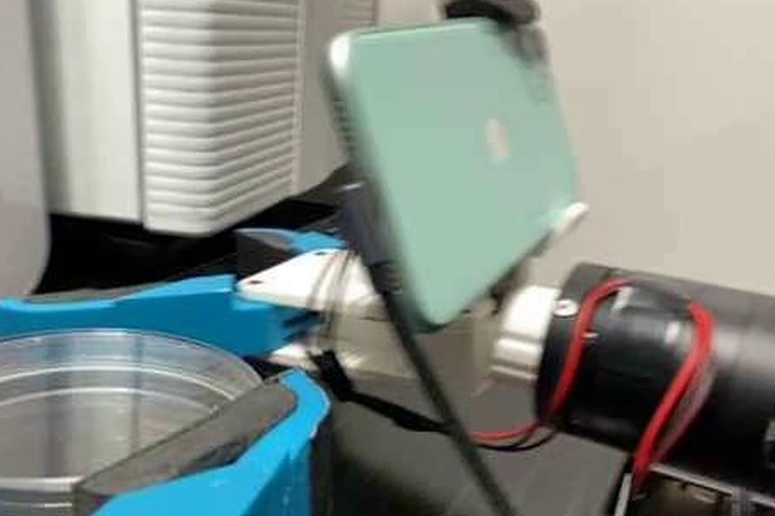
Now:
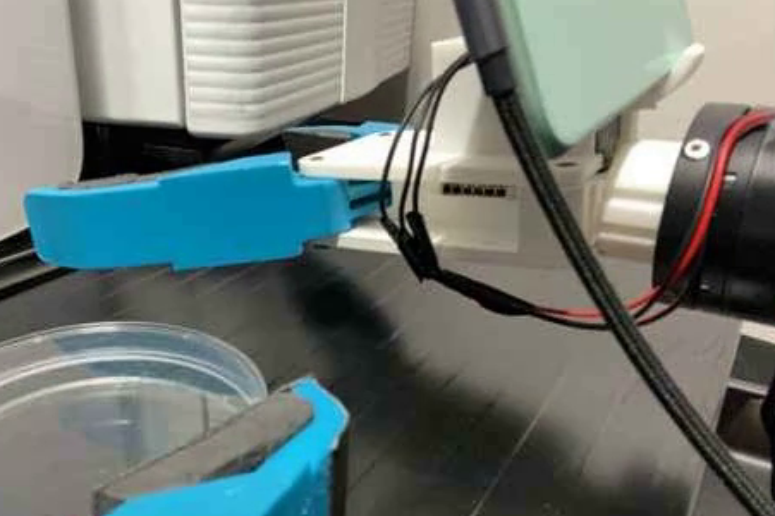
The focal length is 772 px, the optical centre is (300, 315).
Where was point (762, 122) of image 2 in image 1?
[616, 289]
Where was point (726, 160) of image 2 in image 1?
[586, 320]
